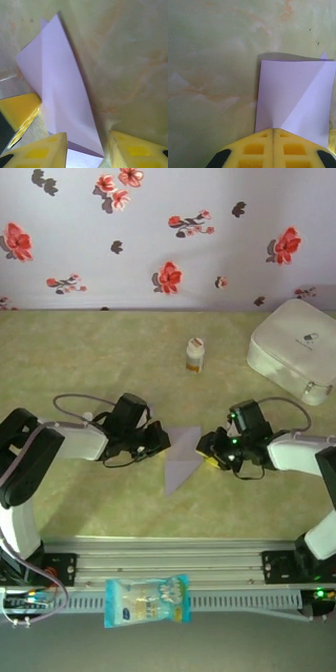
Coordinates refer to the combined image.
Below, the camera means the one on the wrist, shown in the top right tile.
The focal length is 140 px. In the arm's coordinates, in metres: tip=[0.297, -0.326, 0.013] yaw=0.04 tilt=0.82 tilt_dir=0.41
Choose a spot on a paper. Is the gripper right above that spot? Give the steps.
Paper: pixel (299, 94)
Going straight down, the gripper lands at: (273, 126)
Gap right in the picture ≈ 0.028 m
Gap up in the picture ≈ 0.018 m
Picture right, in the arm's axes = (cos(yaw), sin(yaw)) = (cos(0.04), sin(0.04)) = (0.999, 0.040)
Picture up, in the arm's axes = (-sin(yaw), cos(yaw)) = (-0.040, 0.999)
Move = gap right × picture right + gap up × picture up = 0.028 × (0.999, 0.040) + 0.018 × (-0.040, 0.999) = (0.027, 0.019) m
New position = tip + move = (0.297, -0.326) + (0.027, 0.019) = (0.324, -0.307) m
Length of the move = √(0.027² + 0.019²) = 0.033 m
Lined up (within 0.02 m)? 0.033 ≥ 0.02, so no
